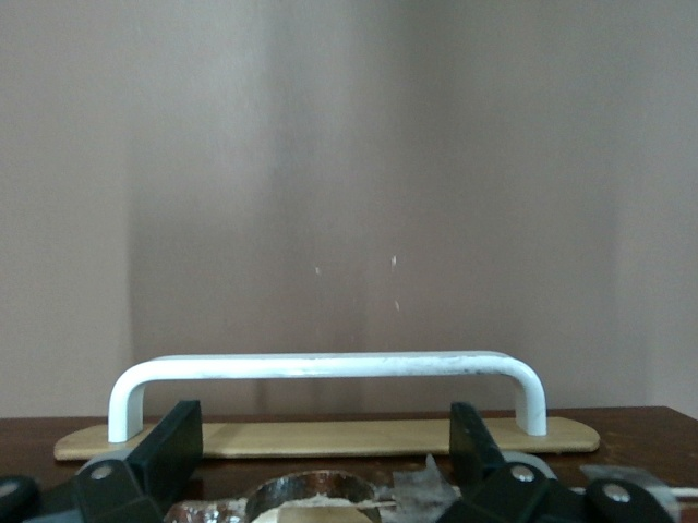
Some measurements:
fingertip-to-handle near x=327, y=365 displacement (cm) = 0.0 right, 2.0 up, 1.1 forward
